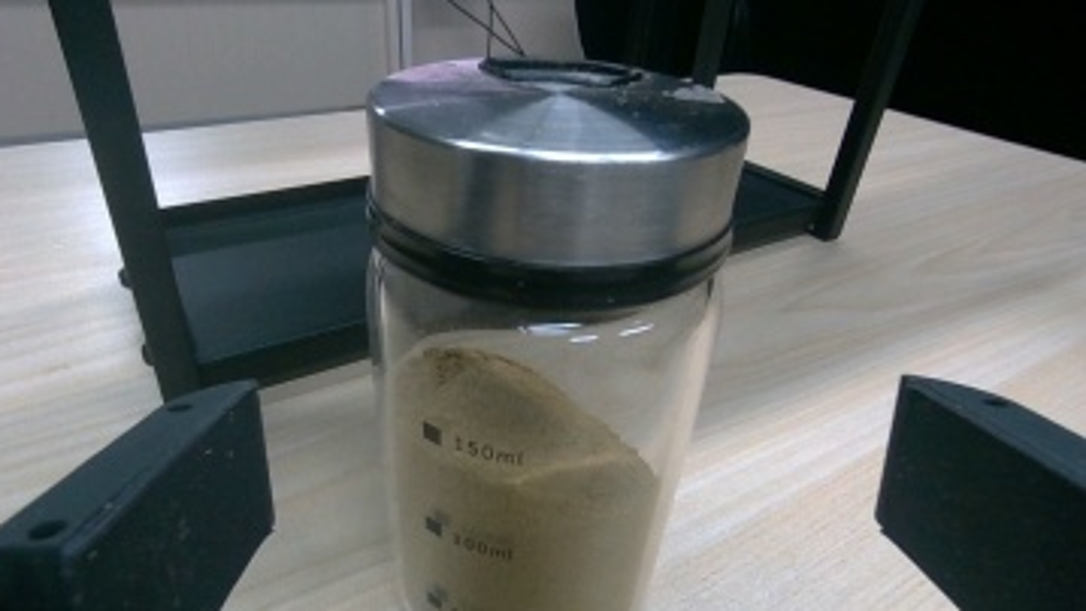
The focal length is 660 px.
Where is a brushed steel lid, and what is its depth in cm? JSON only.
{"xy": [558, 164], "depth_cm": 10.6}
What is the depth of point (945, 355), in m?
0.31
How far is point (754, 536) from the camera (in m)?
0.22
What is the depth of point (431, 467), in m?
0.14
